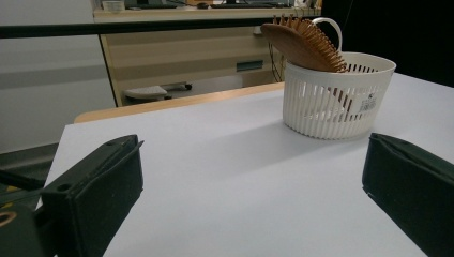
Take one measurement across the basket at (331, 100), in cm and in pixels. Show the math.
Actual size ≈ 13.7 cm
Edge pixels: (284, 95), (383, 95)
Size in pixels = 383 − 284 = 99 px
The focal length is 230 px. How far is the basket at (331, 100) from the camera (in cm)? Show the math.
Depth = focal length × actual size ÷ size in pixels = 230 × 13.7 ÷ 99 = 31.8 cm
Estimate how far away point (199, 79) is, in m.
1.56
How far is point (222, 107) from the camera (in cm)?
44.3
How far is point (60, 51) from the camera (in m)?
1.14
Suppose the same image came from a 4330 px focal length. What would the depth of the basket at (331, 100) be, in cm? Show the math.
Depth = focal length × actual size ÷ size in pixels = 4330 × 13.7 ÷ 99 = 599.2 cm
